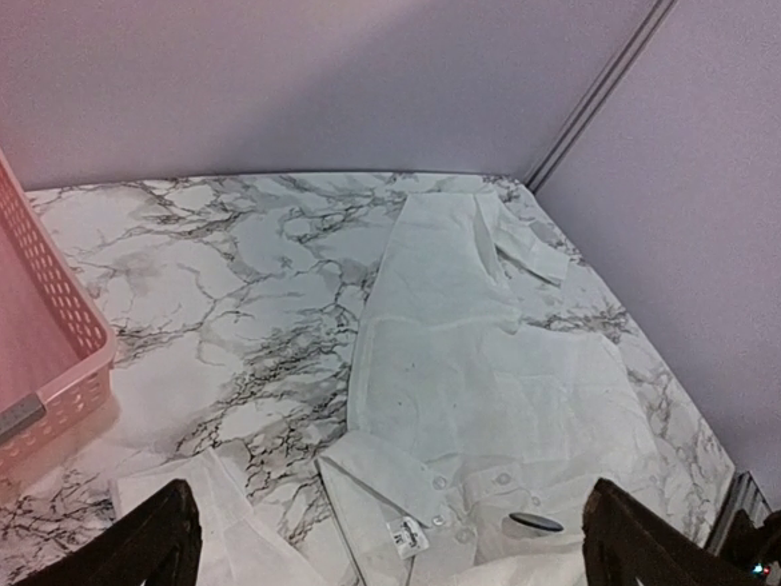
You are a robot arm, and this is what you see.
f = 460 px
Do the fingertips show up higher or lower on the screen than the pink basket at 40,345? lower
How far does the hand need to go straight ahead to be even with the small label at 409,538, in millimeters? roughly 141 millimeters
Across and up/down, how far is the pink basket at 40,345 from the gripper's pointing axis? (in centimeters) left by 27.8 centimeters, down by 8.1 centimeters
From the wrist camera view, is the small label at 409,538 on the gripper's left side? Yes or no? no
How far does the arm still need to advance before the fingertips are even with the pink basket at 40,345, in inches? roughly 6.9 inches
